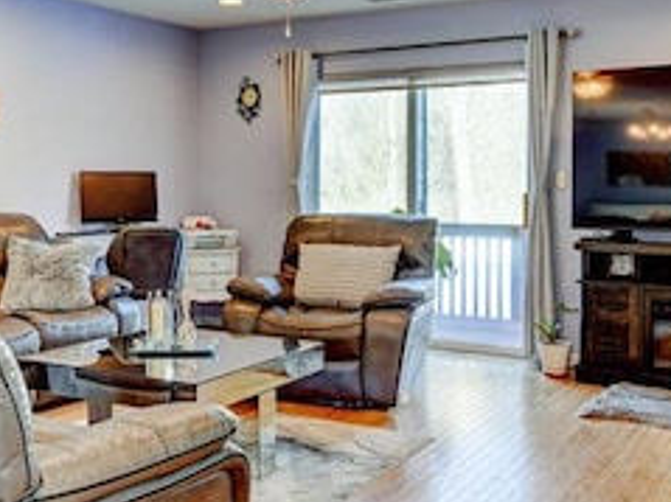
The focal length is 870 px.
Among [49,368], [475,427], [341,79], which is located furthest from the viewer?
[341,79]

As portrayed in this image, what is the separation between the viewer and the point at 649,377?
5425 millimetres

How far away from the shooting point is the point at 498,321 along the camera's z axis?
21.4 feet

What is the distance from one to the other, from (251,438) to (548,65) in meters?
3.32

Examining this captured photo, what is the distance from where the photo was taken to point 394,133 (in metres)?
6.79

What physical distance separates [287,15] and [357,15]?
71cm

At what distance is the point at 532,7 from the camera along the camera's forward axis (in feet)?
19.8

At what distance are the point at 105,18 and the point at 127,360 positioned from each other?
3641mm

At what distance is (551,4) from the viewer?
5979 mm

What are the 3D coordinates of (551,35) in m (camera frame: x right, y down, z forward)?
(1.46, -1.48, 5.89)

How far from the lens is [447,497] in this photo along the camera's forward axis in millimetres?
3559

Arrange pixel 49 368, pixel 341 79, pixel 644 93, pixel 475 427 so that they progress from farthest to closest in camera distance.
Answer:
pixel 341 79
pixel 644 93
pixel 475 427
pixel 49 368

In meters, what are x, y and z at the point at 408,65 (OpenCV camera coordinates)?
(0.55, -1.43, 6.57)

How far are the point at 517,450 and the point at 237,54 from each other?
4353mm

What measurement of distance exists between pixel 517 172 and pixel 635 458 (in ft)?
8.96

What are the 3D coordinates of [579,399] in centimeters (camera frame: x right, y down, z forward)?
(139, 84, 517)

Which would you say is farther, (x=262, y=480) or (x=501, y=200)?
(x=501, y=200)

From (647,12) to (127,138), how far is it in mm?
3854

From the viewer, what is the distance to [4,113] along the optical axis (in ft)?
18.4

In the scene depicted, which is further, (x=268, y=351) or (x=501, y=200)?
(x=501, y=200)

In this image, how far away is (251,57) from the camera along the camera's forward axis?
718cm

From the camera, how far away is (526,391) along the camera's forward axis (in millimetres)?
5340

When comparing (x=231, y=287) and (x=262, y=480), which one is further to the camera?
(x=231, y=287)
